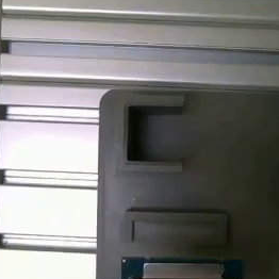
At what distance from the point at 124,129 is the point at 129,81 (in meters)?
0.055

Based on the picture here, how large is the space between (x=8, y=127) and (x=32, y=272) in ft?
0.297

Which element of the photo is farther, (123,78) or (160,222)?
(123,78)

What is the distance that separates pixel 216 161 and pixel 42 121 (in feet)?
0.354

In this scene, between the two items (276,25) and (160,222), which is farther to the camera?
(276,25)

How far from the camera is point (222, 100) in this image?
25.2cm

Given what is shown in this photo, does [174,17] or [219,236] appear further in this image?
[174,17]

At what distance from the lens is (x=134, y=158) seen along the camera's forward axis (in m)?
0.243

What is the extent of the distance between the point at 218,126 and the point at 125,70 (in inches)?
2.58

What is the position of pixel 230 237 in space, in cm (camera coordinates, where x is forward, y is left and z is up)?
(24.6, -5.4, -5.9)

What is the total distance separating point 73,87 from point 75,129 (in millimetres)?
25

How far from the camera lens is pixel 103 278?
9.73 inches

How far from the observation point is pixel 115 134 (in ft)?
0.823

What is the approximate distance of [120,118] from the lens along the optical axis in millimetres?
214

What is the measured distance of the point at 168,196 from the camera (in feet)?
0.814

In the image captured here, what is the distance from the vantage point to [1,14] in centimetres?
26.6

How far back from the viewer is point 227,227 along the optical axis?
0.246 meters

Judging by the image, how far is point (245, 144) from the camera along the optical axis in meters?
0.249

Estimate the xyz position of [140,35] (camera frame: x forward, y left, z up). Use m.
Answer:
(0.261, 0.000, 0.062)

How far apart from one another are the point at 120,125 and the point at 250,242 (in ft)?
0.350

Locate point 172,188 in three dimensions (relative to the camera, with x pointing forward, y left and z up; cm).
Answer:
(24.8, -2.0, -2.9)
